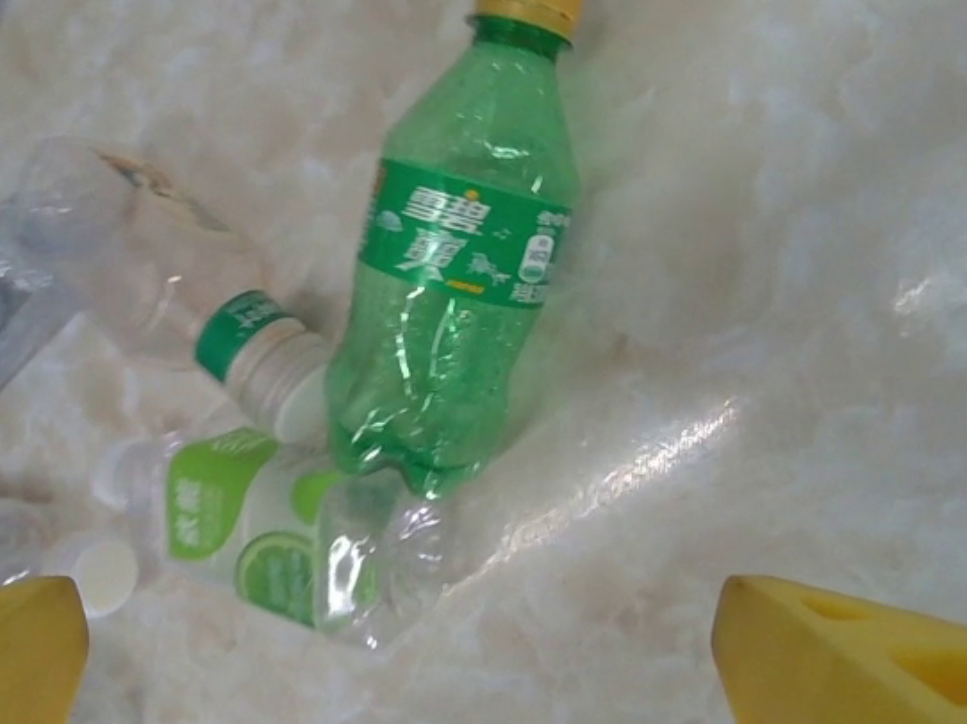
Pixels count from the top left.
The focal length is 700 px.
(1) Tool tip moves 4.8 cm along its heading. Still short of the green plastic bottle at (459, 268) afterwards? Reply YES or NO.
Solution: YES
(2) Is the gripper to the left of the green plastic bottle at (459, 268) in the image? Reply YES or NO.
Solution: YES
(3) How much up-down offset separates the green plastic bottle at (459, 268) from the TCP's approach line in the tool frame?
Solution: 0.7 cm up
